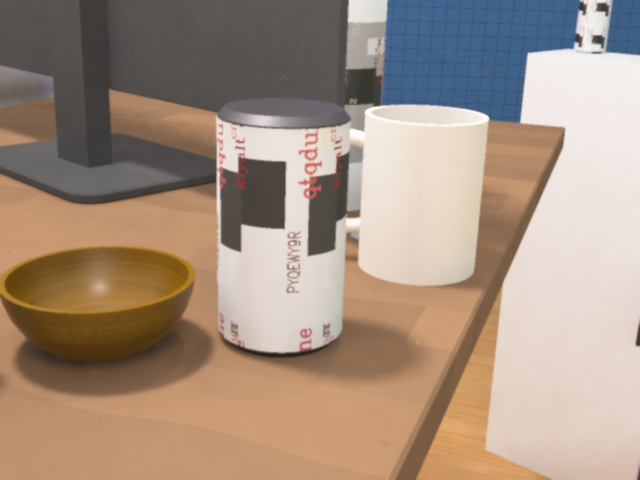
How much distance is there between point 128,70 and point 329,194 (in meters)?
0.385

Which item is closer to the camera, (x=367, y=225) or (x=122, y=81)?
(x=367, y=225)

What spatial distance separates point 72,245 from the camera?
570 mm

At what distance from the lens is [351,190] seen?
26.36 inches

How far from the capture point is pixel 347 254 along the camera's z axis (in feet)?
1.872

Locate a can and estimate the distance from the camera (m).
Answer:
[281, 224], 0.389 m

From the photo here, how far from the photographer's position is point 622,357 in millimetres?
1681

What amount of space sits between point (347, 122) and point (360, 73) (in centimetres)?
25.7

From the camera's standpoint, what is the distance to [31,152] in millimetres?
799

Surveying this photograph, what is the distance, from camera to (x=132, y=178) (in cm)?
71.4

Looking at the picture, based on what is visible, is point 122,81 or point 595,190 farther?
point 595,190

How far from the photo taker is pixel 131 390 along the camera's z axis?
378 mm

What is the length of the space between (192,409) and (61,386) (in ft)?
0.214

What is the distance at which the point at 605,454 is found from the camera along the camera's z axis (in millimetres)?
1754

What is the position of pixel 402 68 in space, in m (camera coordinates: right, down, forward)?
(0.295, -0.613, 2.940)

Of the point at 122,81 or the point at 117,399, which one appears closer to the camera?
the point at 117,399

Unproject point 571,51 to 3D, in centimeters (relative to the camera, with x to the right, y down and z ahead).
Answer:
(54.3, -40.7, 177.4)
